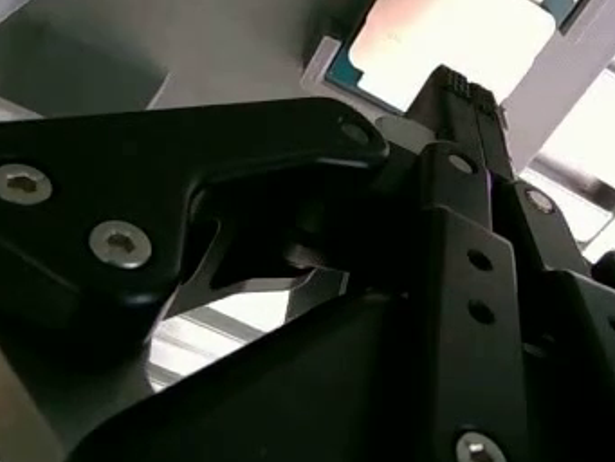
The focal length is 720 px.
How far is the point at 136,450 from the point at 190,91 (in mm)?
161

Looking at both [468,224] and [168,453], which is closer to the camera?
[168,453]

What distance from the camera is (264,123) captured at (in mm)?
108

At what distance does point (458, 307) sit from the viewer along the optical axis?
0.08 metres

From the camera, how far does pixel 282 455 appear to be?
0.222ft

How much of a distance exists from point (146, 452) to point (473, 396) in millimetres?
32

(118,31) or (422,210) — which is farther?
(118,31)

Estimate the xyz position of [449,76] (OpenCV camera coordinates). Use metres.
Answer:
(0.033, -0.035, 0.159)

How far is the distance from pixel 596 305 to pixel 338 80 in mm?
113

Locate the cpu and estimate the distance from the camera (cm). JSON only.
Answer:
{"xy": [437, 6], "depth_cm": 17.2}

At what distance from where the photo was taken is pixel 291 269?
120mm

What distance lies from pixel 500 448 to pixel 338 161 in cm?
5.2

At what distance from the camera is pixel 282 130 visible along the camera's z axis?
0.11 meters

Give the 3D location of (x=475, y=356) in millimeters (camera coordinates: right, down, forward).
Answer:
(18, 14, 78)

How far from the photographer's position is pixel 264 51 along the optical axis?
201 mm

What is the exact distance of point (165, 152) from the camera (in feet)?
0.31

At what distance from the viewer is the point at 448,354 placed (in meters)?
0.08

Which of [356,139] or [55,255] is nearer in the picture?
[55,255]
